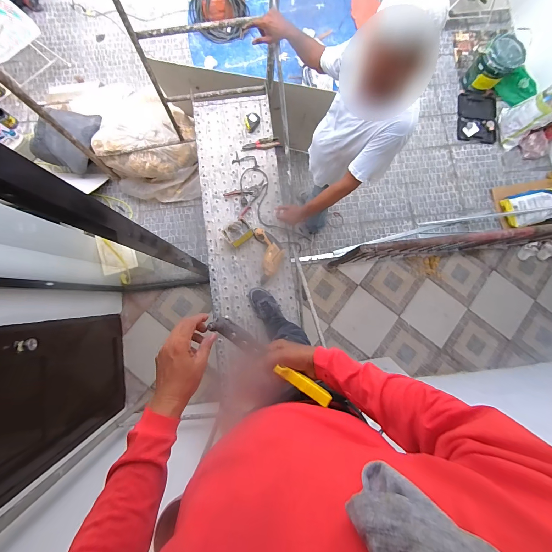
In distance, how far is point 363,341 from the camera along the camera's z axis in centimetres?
245.4

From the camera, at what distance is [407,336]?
2429mm

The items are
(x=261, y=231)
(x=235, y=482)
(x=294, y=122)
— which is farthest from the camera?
(x=294, y=122)

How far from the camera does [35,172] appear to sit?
38.4 cm

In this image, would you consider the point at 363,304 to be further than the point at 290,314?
Yes

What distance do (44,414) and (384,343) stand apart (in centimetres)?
246.2

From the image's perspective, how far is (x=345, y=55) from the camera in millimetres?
960

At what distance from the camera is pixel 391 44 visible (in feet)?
2.67

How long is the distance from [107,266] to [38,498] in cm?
138.9

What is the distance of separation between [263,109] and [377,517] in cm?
178.1

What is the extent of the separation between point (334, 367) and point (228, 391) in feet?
3.46

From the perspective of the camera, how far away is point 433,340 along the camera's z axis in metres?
2.45

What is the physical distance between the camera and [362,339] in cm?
245.9

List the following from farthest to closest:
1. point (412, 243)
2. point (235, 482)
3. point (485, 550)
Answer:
point (412, 243)
point (235, 482)
point (485, 550)

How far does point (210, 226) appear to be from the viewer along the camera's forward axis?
1.49m

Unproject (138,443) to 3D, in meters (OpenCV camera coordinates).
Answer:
(-0.180, 0.216, 0.381)

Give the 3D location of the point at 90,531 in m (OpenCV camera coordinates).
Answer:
(-0.209, 0.283, 0.334)

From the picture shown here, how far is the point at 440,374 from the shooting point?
251.2 cm

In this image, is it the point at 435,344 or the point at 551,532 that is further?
the point at 435,344

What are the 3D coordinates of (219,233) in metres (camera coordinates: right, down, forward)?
(-0.306, -0.236, 1.492)

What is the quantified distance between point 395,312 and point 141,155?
244.3cm

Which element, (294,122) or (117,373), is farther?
(117,373)

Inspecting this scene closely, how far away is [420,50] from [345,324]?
6.563ft
